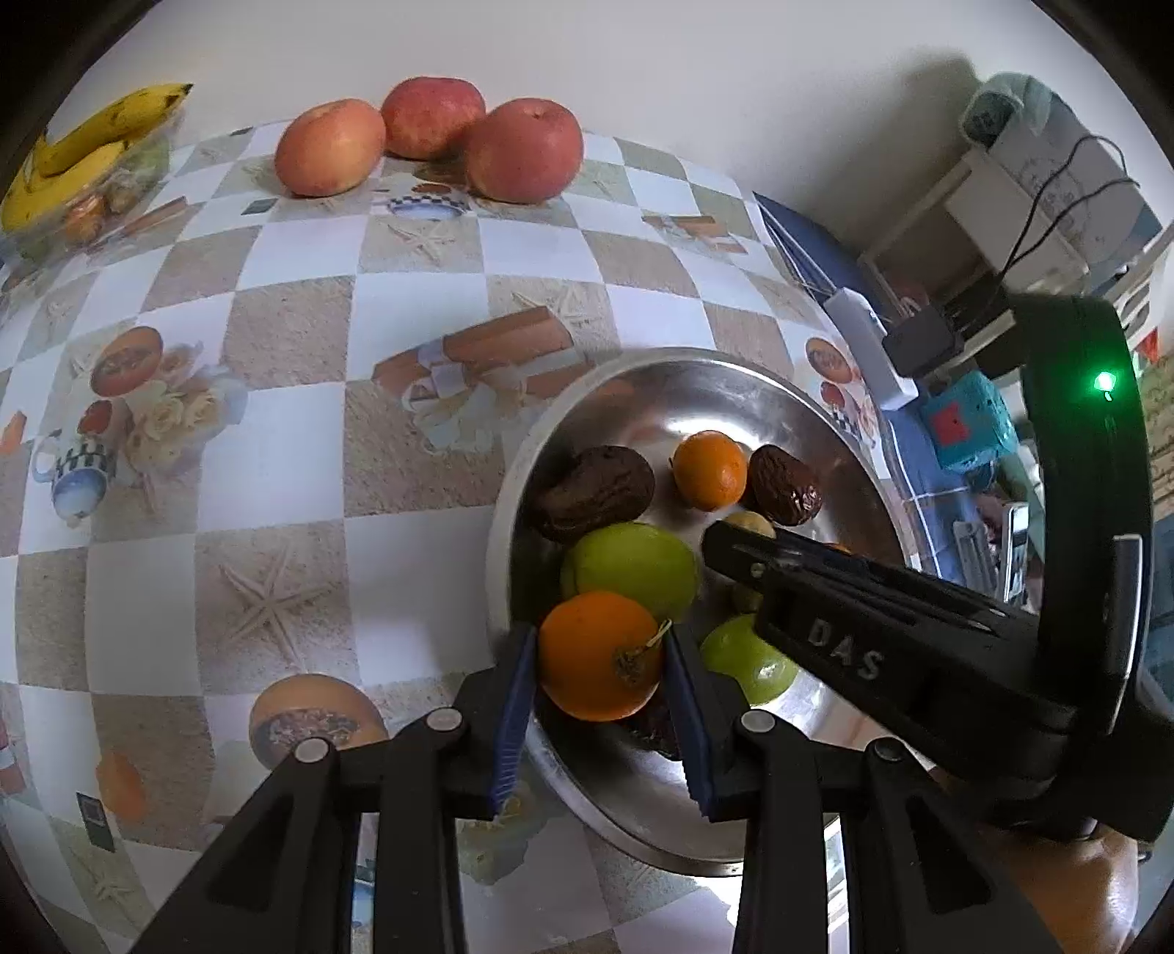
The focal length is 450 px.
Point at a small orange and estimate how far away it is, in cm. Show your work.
Pixel: (706, 461)
Endpoints: (698, 433), (722, 506)
Apparent span = √((722 - 698)² + (506 - 433)²) = 77 px
True span ≈ 3.3 cm
Distance = focal length × true span / apparent span = 450 × 3.3 / 77 = 19.3 cm
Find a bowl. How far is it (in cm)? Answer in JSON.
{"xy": [642, 402], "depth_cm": 19.6}
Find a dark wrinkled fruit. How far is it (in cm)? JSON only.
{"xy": [609, 485], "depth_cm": 15.8}
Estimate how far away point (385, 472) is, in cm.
16.0
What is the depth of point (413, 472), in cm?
16.5
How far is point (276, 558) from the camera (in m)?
0.134
